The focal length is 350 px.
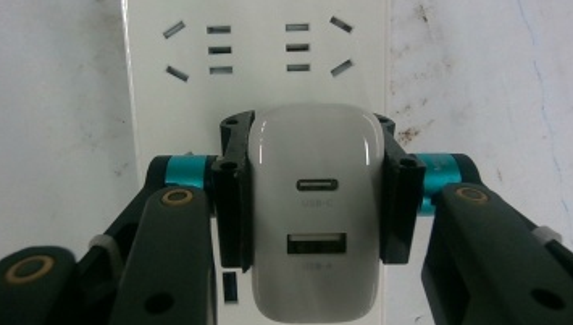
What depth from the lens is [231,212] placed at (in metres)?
0.083

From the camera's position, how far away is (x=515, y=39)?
5.76 inches

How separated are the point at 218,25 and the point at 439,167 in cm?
7.8

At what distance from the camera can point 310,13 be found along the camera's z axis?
0.112 m

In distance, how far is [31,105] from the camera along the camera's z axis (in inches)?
5.50

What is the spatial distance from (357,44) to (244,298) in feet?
0.304

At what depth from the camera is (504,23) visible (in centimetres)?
14.5

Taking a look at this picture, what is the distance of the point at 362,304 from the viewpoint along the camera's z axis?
0.305 ft

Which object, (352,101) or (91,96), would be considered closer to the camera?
(352,101)

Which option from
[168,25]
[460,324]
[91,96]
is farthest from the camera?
[91,96]

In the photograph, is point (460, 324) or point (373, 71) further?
point (373, 71)

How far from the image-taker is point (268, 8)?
0.111 metres

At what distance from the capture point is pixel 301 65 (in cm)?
11.5

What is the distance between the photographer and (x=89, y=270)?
62 mm

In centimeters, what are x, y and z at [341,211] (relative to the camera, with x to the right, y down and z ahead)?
(1.4, 1.2, 8.8)

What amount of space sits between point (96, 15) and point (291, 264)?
122 mm

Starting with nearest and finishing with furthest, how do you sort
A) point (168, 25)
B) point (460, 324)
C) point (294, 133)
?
point (460, 324), point (294, 133), point (168, 25)

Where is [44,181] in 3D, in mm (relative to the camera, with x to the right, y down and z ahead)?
(-103, 8, 145)

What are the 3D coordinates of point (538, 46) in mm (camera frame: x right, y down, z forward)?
(104, -48, 147)

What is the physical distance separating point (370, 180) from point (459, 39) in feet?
0.306

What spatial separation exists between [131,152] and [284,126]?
8.7 cm

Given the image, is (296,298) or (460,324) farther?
(296,298)
